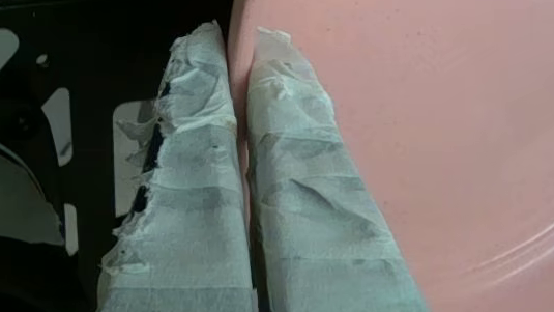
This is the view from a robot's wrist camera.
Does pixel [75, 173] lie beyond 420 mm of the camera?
no
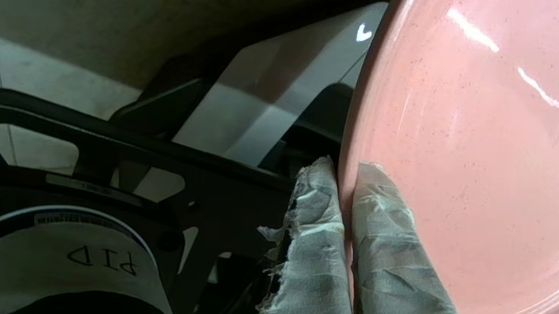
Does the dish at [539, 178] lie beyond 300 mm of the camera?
no
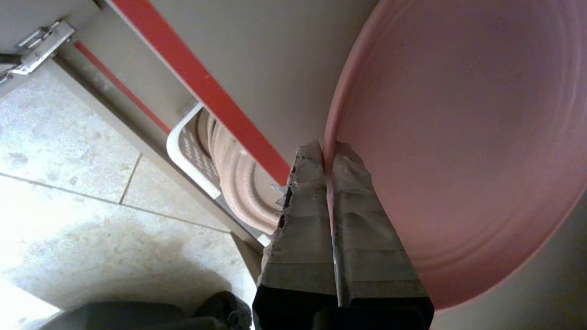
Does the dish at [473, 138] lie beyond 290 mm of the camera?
no
